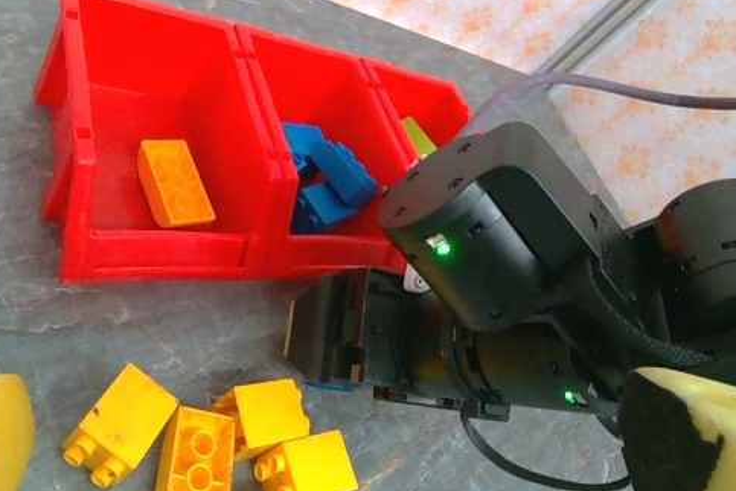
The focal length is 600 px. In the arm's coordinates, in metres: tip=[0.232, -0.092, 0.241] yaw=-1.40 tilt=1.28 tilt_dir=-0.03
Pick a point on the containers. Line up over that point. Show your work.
Containers: at (156, 255)
Going straight down, the gripper lands: below the picture
Error right in the picture ≈ 0.018 m
Error up in the picture ≈ 0.158 m
Picture right, in the arm's axes = (cos(yaw), sin(yaw)) = (cos(-1.40), sin(-1.40)) = (0.170, -0.985)
Picture up, in the arm's axes = (-sin(yaw), cos(yaw)) = (0.985, 0.170)
Move = error right * picture right + error up * picture up = 0.018 * (0.170, -0.985) + 0.158 * (0.985, 0.170) = (0.159, 0.009) m
New position = tip + move = (0.232, -0.092) + (0.159, 0.009) = (0.391, -0.083) m
Distance to move = sqrt(0.159^2 + 0.009^2) = 0.159 m
Lined up to begin with (within 0.02 m)? 0.159 >= 0.02, so no
